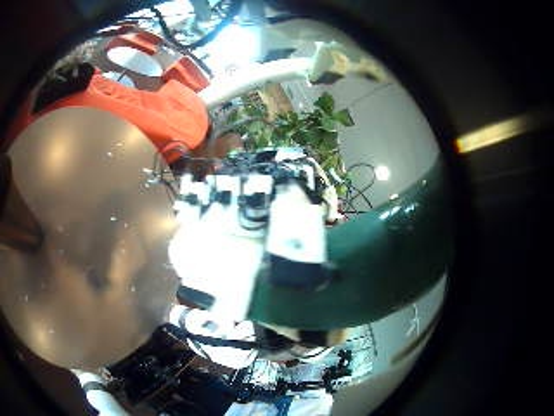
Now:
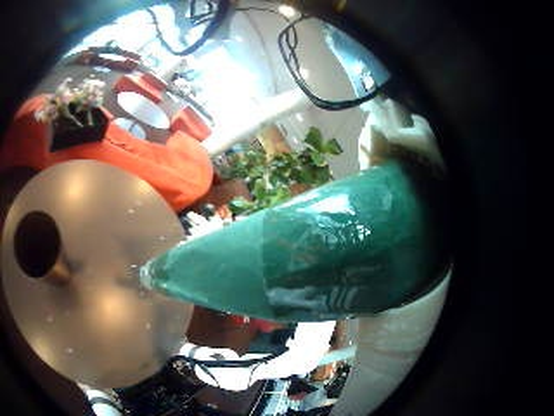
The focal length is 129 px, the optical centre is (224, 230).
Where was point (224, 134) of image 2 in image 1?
[222, 88]
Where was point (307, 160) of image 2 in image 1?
[314, 123]
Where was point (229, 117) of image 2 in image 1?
[231, 70]
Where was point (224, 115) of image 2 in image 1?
[225, 68]
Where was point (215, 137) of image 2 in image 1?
[212, 90]
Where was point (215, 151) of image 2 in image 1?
[211, 103]
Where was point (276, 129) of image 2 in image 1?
[280, 88]
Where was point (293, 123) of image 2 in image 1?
[300, 87]
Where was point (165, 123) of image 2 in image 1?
[158, 72]
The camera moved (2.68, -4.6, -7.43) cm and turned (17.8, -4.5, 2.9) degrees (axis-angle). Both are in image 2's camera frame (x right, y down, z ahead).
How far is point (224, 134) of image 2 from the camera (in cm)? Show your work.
In image 1: (222, 88)
Lens distortion: too large to triangulate
Depth ≈ 246.0 cm
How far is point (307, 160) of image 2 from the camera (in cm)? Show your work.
In image 1: (314, 123)
Lens distortion: too large to triangulate
Depth ≈ 141.4 cm
